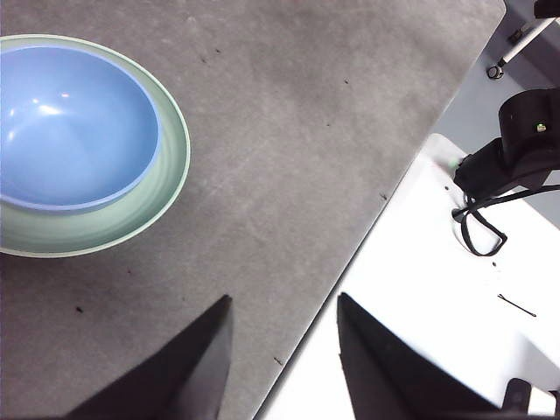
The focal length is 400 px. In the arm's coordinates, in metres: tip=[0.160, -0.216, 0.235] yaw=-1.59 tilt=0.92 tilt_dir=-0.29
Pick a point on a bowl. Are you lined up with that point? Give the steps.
Bowl: at (80, 127)
Going straight down, the gripper lands at: (194, 383)
Gap right in the image ≈ -0.114 m
Gap up in the image ≈ 0.178 m
Image right, in the arm's axes = (cos(yaw), sin(yaw)) = (cos(-1.59), sin(-1.59)) = (-0.019, -1.000)
Image up, in the arm's axes = (-sin(yaw), cos(yaw)) = (1.000, -0.019)
Move = gap right × image right + gap up × image up = -0.114 × (-0.019, -1.000) + 0.178 × (1.000, -0.019) = (0.180, 0.111) m
Target = tip + move = (0.160, -0.216) + (0.180, 0.111) = (0.340, -0.105) m
Distance to move = √(0.180² + 0.111²) = 0.211 m
Lined up (within 0.02 m)? 0.211 ≥ 0.02, so no
